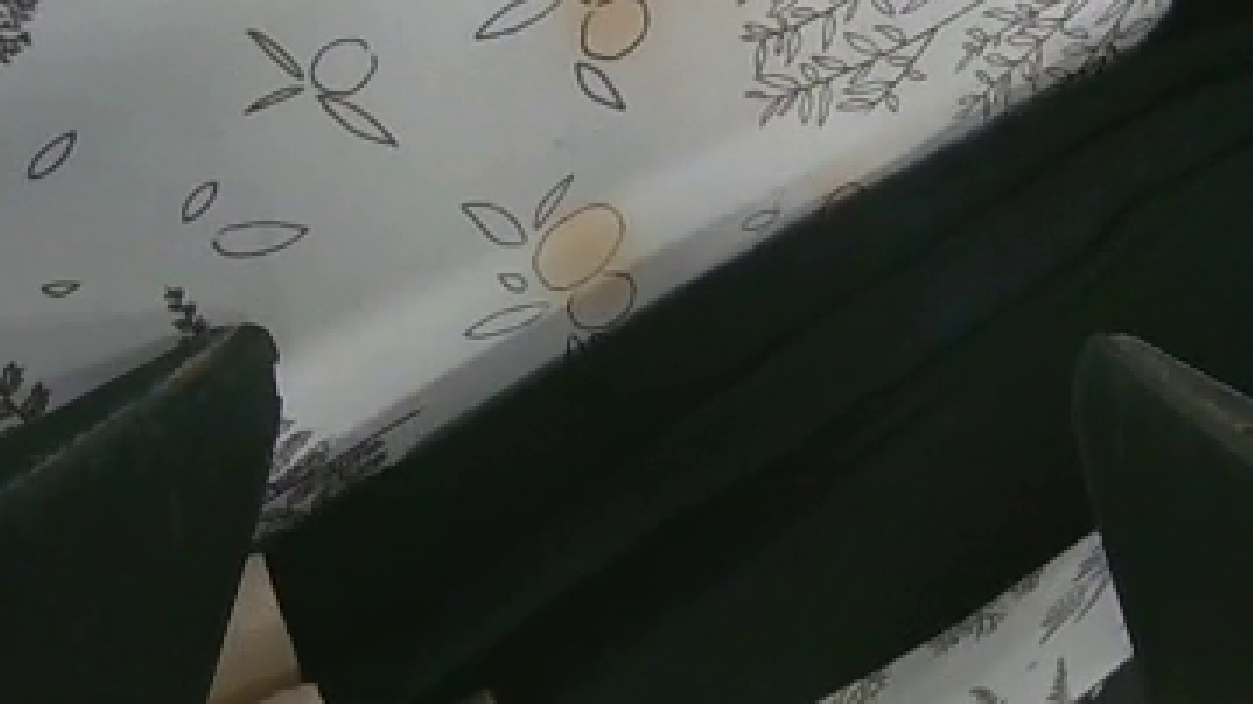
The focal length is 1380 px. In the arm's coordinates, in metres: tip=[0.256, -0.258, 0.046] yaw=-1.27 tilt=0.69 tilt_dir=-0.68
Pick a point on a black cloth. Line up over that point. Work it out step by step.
Black cloth: pixel (708, 520)
Where the gripper would land: (547, 251)
Offset right in the image ≈ 0.021 m
Offset up in the image ≈ -0.050 m
Image right, in the arm's axes = (cos(yaw), sin(yaw)) = (cos(-1.27), sin(-1.27)) = (0.296, -0.955)
Image up, in the arm's axes = (-sin(yaw), cos(yaw)) = (0.955, 0.296)
Move = offset right × image right + offset up × image up = 0.021 × (0.296, -0.955) + (-0.050) × (0.955, 0.296) = (-0.042, -0.035) m
New position = tip + move = (0.256, -0.258) + (-0.042, -0.035) = (0.214, -0.293) m
Distance to move = √((-0.042)² + (-0.035)²) = 0.055 m
Lined up before the move (within 0.02 m)? 0.055 ≥ 0.02, so no
